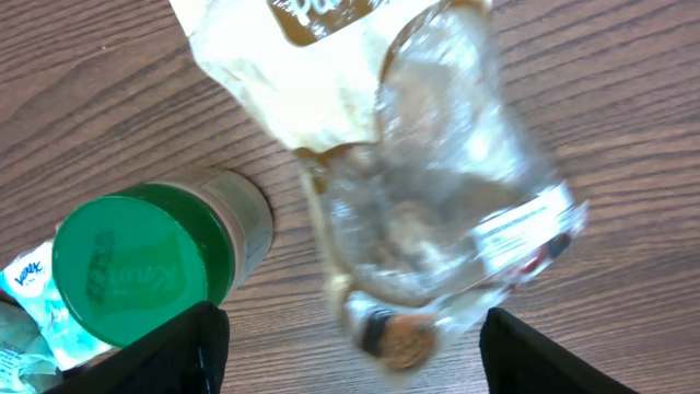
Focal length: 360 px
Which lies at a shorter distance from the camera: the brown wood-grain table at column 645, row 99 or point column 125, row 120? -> brown wood-grain table at column 645, row 99
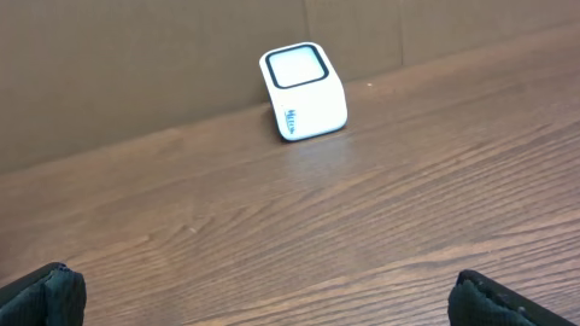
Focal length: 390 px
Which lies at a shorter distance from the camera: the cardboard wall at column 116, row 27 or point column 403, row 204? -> point column 403, row 204
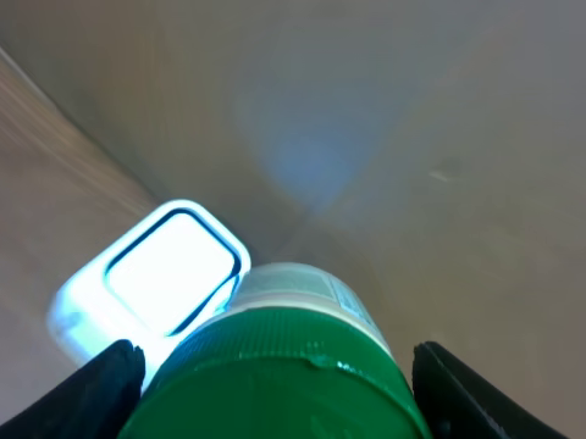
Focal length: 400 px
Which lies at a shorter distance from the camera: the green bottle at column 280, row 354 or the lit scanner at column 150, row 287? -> green bottle
